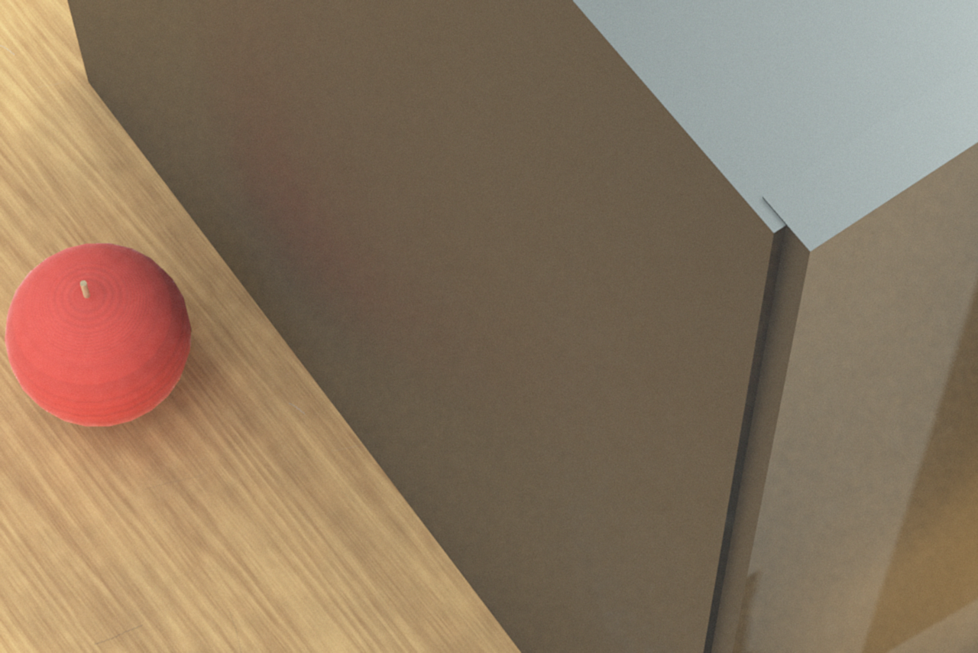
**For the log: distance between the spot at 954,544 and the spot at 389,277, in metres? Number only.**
0.208

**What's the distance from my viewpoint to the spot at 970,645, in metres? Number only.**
1.069

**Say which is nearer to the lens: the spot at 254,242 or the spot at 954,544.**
spot at 954,544

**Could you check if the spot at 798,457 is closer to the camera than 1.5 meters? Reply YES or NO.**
YES

